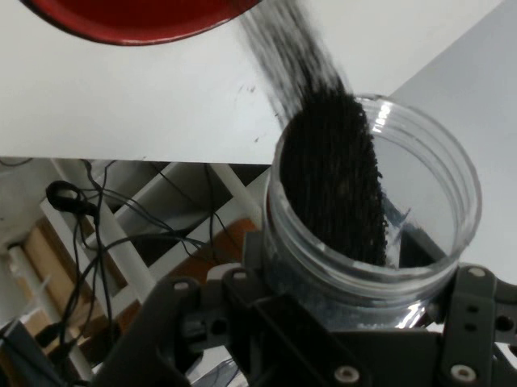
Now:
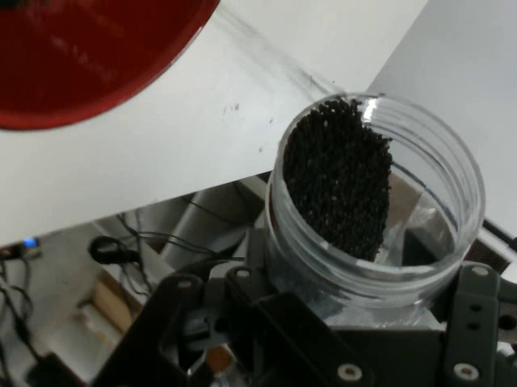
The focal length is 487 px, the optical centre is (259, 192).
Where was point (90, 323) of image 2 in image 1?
[15, 267]
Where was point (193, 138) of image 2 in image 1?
[202, 107]
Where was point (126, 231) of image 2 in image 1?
[89, 183]
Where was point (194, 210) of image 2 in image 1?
[160, 181]
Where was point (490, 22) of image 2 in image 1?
[496, 84]
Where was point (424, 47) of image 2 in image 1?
[427, 90]
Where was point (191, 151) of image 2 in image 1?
[195, 120]
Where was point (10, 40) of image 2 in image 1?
out of view
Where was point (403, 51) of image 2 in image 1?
[407, 87]
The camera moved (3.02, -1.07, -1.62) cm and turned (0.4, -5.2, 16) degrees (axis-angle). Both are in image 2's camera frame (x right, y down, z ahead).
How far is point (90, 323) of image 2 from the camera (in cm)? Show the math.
Match in image 1: (15, 267)
Lens distortion: small
With the camera's turn undone = (15, 267) rotated by (-0.4, 5.2, -16) degrees = (96, 324)
Disparity in x = 96 − 90 = 6 px, too small to triangulate
Depth by eye ≈ 180.8 cm
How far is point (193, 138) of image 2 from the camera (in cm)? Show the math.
Match in image 1: (202, 107)
Lens distortion: small
With the camera's turn undone = (202, 107) rotated by (-0.4, 5.2, -16) degrees = (225, 124)
Disparity in x = 225 − 193 = 32 px
Pixels from centre = 225 − 259 = -34 px
Depth = (focal length × move right − pixels from centre × move ahead) / disparity = (487 × 3.02 − (-34) × (-1.62)) / 32 = (1470.74 − 55.08) / 32 = 1415.66 / 32 = 44.2 cm
